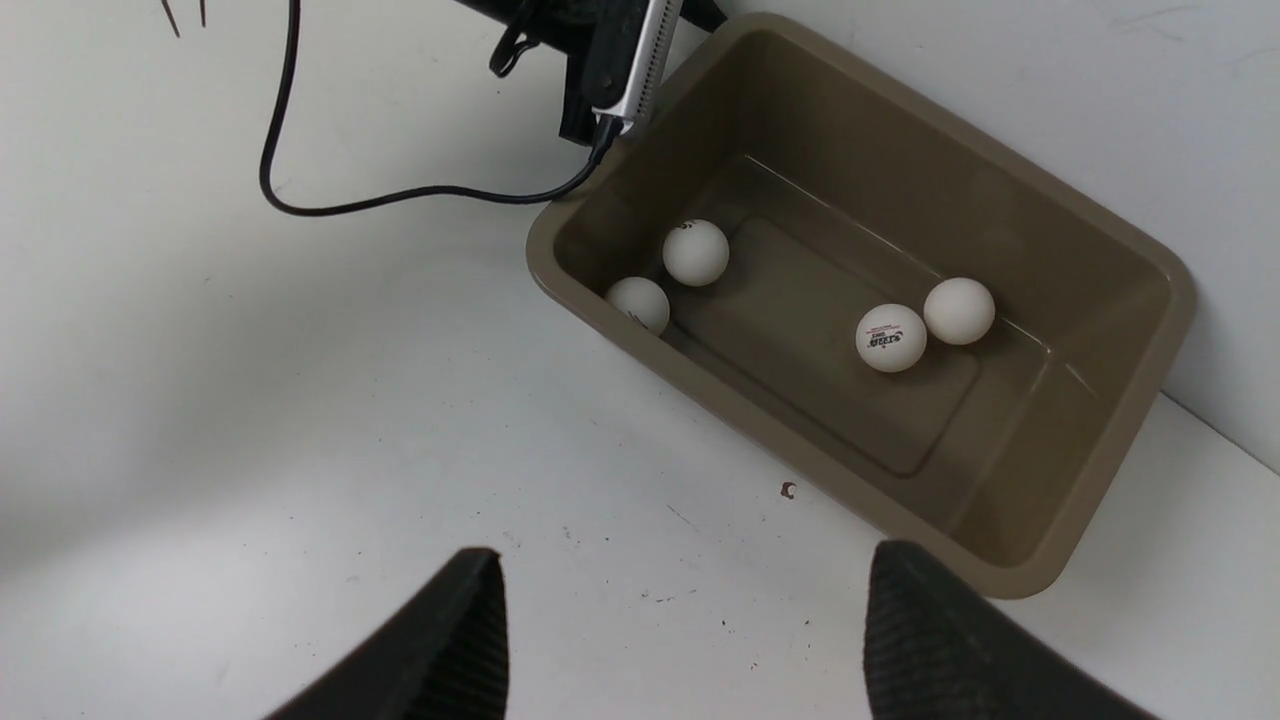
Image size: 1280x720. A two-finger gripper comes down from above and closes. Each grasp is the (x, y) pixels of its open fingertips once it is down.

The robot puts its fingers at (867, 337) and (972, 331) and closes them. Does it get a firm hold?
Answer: No

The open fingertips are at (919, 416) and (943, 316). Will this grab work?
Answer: No

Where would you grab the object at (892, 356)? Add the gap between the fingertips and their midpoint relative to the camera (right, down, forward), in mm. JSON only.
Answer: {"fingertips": [[842, 317], [926, 375]], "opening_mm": 61, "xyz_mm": [138, -18, 555]}

